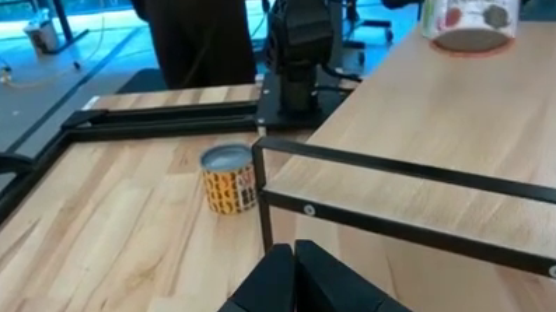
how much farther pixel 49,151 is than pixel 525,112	28.8 cm.
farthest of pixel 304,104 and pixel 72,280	Pixel 304,104.
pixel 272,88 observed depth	72.6 cm.
